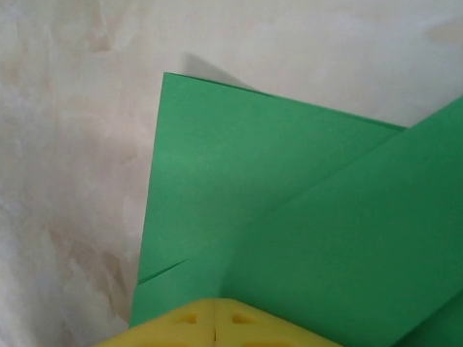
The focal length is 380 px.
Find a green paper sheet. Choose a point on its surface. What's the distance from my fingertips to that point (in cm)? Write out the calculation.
Where the fingertips would meet: at (217, 318), depth: about 9.3 cm
Green paper sheet: at (363, 257), depth: about 6.7 cm
Forward = object depth - fingertip depth = 6.7 - 9.3 = -2.6 cm
Right of the fingertips: about 2.6 cm
Down from the fingertips: about -2.1 cm
Distance = sqrt(forward^2 + right^2 + down^2) = sqrt((-2.6)^2 + 2.6^2 + (-2.1)^2) = 4.2 cm
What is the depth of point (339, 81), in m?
0.07
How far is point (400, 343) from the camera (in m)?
0.07
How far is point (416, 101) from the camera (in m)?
0.07
